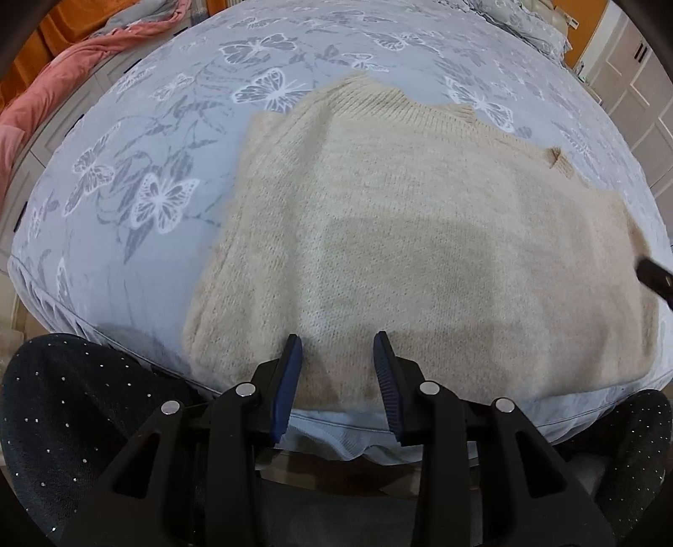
Q: How much more depth does the blue-grey bedsheet at pixel (168,147) have than the point at (179,263)? Use millimetres. No need to be exact.
A: 34 mm
Q: Depth reading at the cream knit sweater at pixel (421,236)? Use millimetres. No need to be exact.
A: 145 mm
Q: Tell me the distance between the camera and the point at (306,385). Use millimetres. No need to be exact.
A: 120 mm
